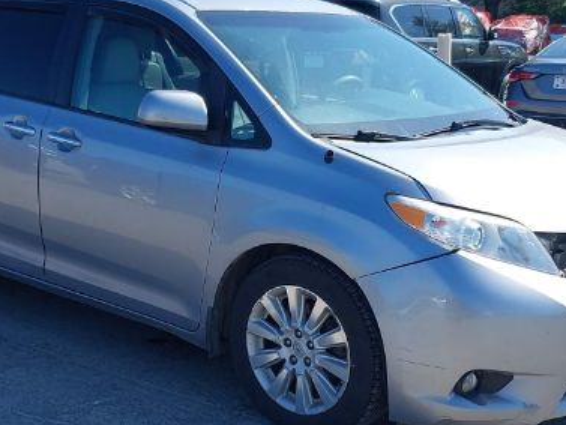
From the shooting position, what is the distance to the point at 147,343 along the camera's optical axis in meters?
5.63

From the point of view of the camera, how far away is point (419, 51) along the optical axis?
594 centimetres

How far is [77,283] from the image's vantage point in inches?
208

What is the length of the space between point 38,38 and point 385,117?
6.35ft

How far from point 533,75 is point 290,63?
8596mm

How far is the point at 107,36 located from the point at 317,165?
5.08ft

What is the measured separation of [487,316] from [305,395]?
0.88 m

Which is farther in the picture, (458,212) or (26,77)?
(26,77)

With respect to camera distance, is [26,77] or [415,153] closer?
[415,153]

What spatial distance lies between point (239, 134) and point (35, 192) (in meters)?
1.30

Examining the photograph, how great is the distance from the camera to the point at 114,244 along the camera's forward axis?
504 cm

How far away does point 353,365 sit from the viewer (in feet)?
14.0

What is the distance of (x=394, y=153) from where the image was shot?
4490 millimetres

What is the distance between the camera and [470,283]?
406 cm

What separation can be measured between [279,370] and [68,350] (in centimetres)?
142

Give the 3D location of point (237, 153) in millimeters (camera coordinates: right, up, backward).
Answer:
(-199, 257, -4635)

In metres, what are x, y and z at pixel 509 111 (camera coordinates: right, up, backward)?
(1.23, 0.55, -5.82)

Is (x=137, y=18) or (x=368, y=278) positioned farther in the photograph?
(x=137, y=18)

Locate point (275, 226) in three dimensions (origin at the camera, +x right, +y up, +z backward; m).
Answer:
(-0.03, -0.06, -4.41)

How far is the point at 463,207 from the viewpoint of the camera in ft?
13.8

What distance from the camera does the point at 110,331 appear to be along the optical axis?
5.80 metres
